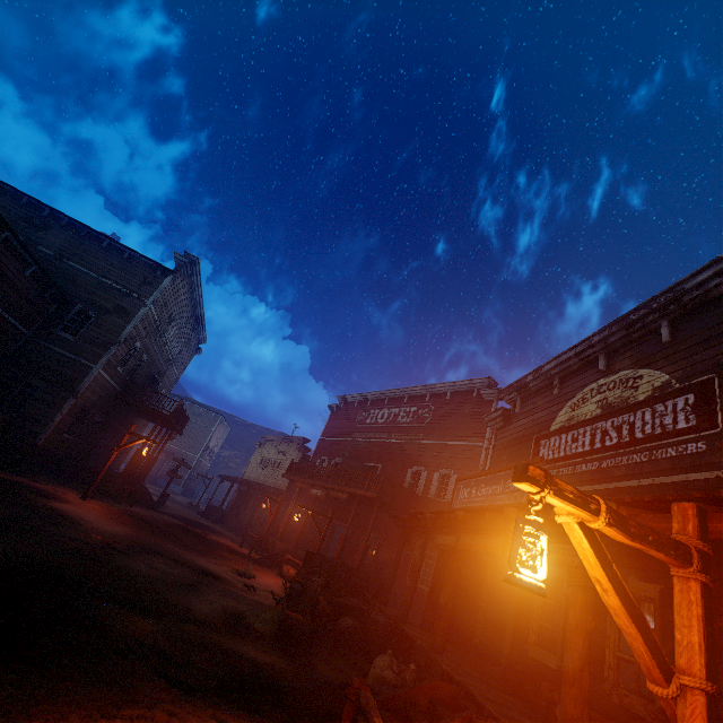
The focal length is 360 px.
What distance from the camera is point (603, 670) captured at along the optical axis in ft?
19.2

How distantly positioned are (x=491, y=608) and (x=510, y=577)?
36.1 ft

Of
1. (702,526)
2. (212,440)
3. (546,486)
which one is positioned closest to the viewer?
(546,486)

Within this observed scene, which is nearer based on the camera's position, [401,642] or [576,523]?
[576,523]

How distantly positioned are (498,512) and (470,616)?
470 centimetres

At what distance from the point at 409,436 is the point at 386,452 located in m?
1.94

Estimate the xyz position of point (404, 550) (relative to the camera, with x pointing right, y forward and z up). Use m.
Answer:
(2.21, 18.39, -9.63)

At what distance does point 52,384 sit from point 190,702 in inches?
659

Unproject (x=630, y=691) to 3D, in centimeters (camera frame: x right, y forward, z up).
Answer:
(413, 554, -507)

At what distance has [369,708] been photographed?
3777mm

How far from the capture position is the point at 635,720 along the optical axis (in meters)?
5.14

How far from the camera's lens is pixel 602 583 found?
2451 mm

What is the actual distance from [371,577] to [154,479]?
41.6 m

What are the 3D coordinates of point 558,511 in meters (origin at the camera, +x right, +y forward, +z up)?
(1.40, 2.57, -1.06)

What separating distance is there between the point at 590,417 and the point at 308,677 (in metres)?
8.05

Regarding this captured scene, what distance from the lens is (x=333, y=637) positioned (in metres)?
9.75

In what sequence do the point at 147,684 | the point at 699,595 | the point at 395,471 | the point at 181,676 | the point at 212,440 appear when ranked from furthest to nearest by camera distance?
the point at 212,440
the point at 395,471
the point at 181,676
the point at 147,684
the point at 699,595

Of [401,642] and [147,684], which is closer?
[147,684]

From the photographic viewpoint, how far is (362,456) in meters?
25.2

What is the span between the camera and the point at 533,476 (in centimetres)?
234

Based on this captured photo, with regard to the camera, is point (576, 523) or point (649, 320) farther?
point (649, 320)

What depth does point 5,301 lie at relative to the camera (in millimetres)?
13820

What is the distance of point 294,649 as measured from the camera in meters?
7.77
